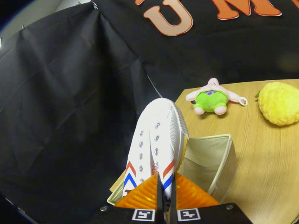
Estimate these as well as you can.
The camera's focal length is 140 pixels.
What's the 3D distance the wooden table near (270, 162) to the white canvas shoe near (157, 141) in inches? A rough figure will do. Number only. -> 13
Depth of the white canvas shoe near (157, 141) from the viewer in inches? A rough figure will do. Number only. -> 6
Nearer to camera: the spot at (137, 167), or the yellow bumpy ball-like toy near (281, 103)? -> spot at (137, 167)
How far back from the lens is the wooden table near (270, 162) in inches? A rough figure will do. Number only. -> 9
